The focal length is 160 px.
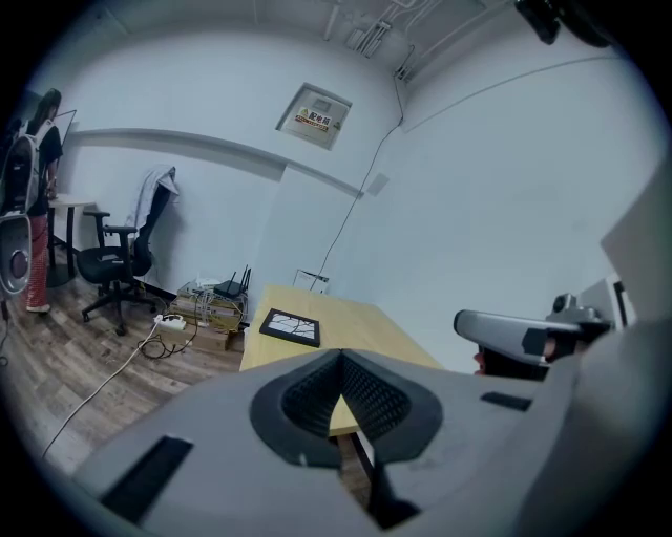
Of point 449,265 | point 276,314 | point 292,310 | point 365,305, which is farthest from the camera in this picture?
point 365,305

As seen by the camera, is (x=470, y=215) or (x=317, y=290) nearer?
(x=470, y=215)

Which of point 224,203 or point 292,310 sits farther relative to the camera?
point 224,203

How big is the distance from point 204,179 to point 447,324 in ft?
5.83

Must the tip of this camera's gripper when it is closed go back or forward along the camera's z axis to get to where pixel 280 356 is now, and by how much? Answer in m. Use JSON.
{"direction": "forward", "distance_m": 0.188}

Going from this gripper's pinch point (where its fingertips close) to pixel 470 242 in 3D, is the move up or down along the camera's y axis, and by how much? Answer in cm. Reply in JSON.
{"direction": "up", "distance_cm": 15.3}

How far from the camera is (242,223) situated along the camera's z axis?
3.665ft

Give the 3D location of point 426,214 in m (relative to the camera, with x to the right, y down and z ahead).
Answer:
(0.454, -0.277, 0.727)

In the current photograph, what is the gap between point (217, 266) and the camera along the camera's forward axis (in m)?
1.12

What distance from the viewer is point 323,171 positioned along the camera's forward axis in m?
1.08

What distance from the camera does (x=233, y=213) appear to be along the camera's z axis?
3.529 ft

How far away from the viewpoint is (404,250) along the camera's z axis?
809mm

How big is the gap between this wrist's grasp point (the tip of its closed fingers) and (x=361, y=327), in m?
0.48

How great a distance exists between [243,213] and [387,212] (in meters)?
1.09

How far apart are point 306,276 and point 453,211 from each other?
1.07 metres

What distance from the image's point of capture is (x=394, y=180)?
1.05 metres

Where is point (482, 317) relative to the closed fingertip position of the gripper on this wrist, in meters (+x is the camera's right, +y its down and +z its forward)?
(0.109, -0.014, -0.011)

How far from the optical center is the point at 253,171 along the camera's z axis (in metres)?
1.05

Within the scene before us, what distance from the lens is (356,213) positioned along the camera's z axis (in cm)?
129.3

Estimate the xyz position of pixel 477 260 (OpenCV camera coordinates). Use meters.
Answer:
(0.507, -0.029, 0.468)

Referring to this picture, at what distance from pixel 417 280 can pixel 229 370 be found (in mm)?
1227

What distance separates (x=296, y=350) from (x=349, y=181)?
1.22 m

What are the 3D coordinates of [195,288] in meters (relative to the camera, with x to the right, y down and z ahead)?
(-0.997, 0.144, 0.885)

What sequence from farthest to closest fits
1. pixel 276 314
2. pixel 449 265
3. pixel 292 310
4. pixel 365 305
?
1. pixel 365 305
2. pixel 449 265
3. pixel 292 310
4. pixel 276 314

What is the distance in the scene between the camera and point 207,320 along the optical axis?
2.976 ft

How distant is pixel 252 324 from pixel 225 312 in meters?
0.89

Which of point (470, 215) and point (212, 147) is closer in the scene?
point (470, 215)
